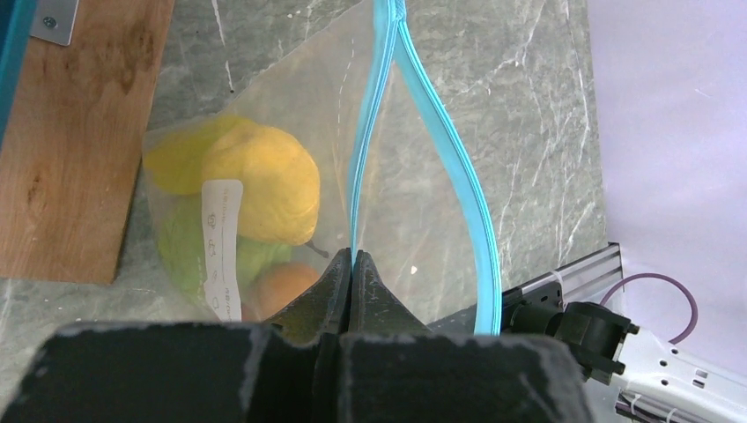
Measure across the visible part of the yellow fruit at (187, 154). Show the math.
Actual span ~ 8.1 cm
Opposite edges: (160, 188), (219, 116)
Apparent span = sqrt((219 - 160)**2 + (188 - 116)**2) = 93 px
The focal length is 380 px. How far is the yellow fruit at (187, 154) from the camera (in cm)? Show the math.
Distance from the camera = focal length * actual span / apparent span = 380 * 8.1 / 93 = 33.1 cm
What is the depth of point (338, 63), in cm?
38.9
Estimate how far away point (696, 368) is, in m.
0.375
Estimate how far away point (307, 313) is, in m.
0.085
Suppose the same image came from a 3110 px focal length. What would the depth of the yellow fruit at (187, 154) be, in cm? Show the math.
Distance from the camera = focal length * actual span / apparent span = 3110 * 8.1 / 93 = 270.9 cm
